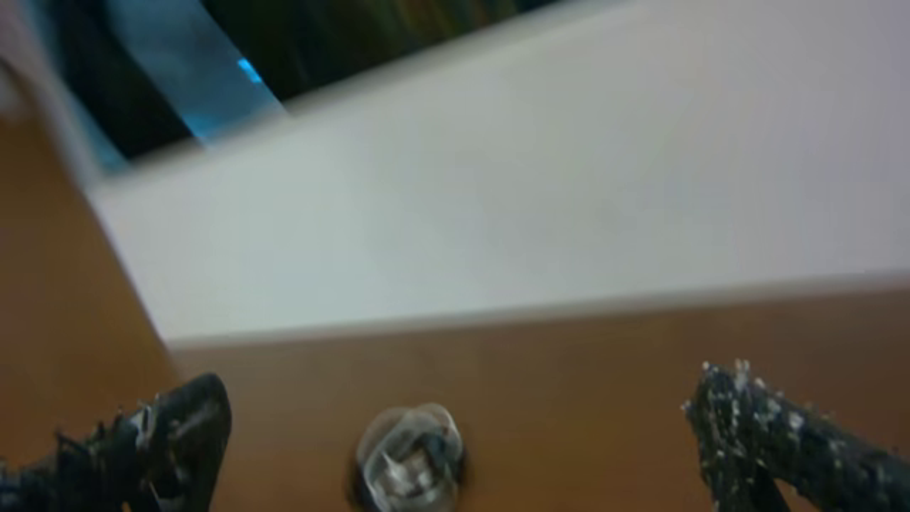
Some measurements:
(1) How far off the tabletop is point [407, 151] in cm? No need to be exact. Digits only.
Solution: 28
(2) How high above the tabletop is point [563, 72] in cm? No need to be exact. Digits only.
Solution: 31
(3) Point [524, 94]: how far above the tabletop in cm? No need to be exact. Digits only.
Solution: 30
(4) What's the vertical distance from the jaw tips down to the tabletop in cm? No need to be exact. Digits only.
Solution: 24
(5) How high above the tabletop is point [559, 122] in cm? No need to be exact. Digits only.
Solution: 26
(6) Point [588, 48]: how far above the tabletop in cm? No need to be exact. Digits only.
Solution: 33
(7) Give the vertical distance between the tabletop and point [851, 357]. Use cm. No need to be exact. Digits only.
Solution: 0
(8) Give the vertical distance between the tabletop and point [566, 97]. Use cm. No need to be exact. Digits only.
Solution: 28
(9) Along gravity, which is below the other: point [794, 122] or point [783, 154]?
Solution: point [783, 154]
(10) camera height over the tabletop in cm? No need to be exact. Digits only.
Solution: 30
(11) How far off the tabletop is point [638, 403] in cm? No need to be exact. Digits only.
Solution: 0
